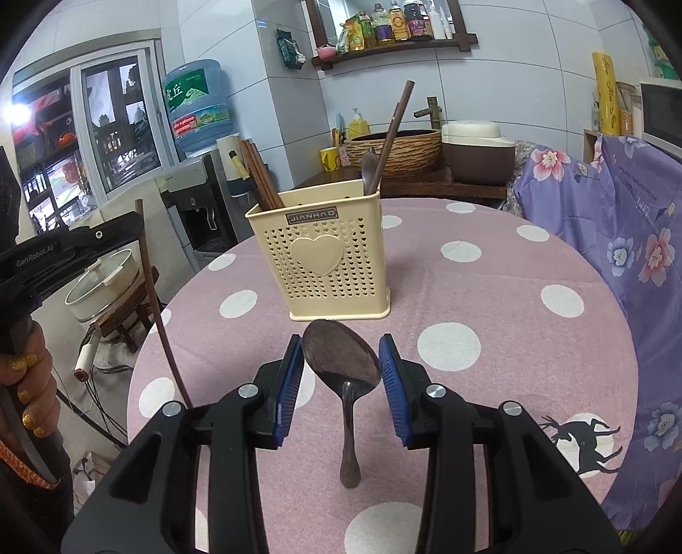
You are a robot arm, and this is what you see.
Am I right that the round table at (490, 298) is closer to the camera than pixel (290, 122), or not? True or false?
true
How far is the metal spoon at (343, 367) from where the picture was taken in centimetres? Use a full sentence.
From the viewpoint of this photo, the metal spoon at (343, 367) is 11.2 centimetres away.
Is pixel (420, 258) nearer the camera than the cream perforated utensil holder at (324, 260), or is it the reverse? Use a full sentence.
Between pixel (420, 258) and the cream perforated utensil holder at (324, 260), the one more in the foreground is the cream perforated utensil holder at (324, 260).
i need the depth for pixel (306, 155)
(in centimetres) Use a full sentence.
The distance between the lens and pixel (306, 155) is 106.8 centimetres.
